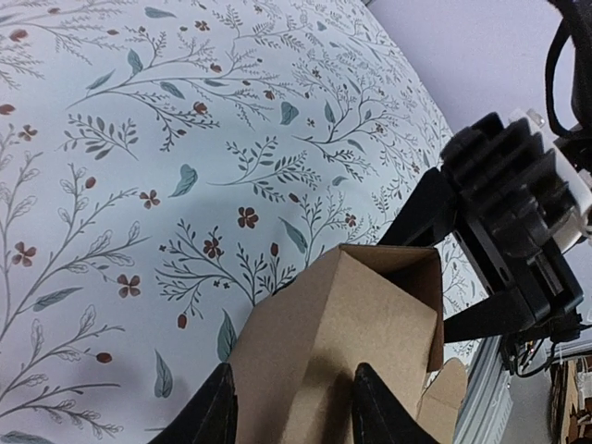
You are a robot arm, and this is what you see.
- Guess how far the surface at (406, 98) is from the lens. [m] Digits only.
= 0.487
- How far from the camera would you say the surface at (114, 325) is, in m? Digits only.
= 0.142
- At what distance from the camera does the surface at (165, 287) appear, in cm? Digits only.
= 16.7
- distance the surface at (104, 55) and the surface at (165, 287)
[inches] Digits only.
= 7.0
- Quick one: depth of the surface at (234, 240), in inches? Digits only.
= 8.1
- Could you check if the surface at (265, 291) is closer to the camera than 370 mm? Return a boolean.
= true
